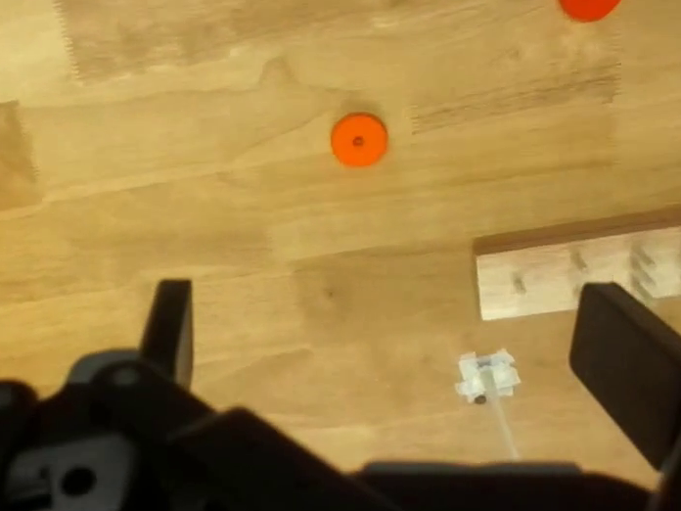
Tell me the distance from the camera to pixel (x=612, y=481). Answer in cm.
Somewhere near 10.2 cm.
Tell me the distance from the camera to pixel (x=494, y=220). Answer in cm.
Somewhere near 52.9 cm.
Tell me the distance from the camera to pixel (x=65, y=503). Answer in cm.
Somewhere near 11.1 cm.
Tell me the distance from the camera to pixel (x=292, y=272). Answer in cm.
Somewhere near 53.7 cm.
Tell me the distance from the camera to pixel (x=82, y=388). Answer in cm.
Somewhere near 11.2 cm.
Tell me the distance from the camera to pixel (x=582, y=427). Answer in cm.
Somewhere near 60.7 cm.
depth of pixel (x=522, y=478)
Answer in cm.
10.0 cm or so.
Length of the straight line joining pixel (x=82, y=388) and pixel (x=292, y=272) (cm)?
42.5 cm or so.
